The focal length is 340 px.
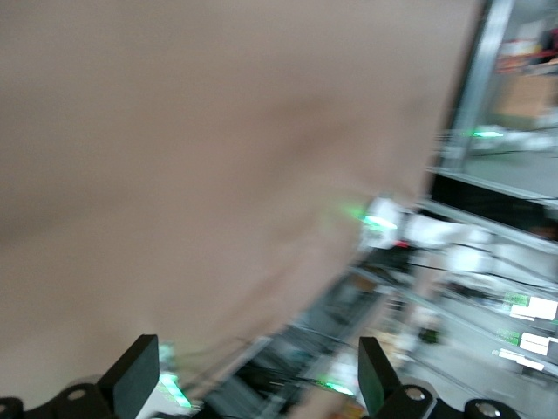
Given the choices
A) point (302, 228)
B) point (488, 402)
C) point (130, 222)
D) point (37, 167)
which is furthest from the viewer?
point (302, 228)

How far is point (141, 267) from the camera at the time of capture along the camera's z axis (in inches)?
21.88

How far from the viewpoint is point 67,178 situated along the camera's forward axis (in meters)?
0.42

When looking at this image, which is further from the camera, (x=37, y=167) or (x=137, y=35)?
(x=137, y=35)

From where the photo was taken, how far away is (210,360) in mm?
819

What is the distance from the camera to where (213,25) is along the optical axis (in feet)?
1.64

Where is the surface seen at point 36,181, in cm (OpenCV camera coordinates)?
(-28.7, -3.7, 39.1)

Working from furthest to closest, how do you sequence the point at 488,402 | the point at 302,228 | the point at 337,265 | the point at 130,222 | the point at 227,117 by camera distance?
the point at 337,265, the point at 302,228, the point at 227,117, the point at 130,222, the point at 488,402

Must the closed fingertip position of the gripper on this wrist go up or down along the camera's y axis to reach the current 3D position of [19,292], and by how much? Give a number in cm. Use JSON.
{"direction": "down", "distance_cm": 3.8}

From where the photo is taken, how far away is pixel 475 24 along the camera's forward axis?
1604mm

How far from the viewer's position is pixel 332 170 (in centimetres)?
97.2

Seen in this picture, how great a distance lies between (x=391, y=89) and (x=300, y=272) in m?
0.66

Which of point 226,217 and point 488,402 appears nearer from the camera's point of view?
point 488,402

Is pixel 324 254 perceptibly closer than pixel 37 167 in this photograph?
No

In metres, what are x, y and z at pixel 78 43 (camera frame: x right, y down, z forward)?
(-0.228, -0.191, 0.376)

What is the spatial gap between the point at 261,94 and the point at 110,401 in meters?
0.59

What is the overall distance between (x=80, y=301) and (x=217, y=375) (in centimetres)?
49.5

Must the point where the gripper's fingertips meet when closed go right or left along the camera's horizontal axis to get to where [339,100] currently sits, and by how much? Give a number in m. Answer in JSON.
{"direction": "right", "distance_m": 0.159}

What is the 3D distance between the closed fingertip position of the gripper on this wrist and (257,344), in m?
0.88

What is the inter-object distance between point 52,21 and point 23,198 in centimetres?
19.6

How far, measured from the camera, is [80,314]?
0.50m

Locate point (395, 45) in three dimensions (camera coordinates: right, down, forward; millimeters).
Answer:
(342, -502, 1008)

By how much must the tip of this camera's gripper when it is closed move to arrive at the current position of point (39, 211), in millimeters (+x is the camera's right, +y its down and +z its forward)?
(-283, -64, 241)

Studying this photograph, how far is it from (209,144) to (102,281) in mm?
274

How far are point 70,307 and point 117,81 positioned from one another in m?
0.32

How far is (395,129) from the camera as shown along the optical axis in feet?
4.11

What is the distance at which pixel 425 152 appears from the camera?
5.584 feet
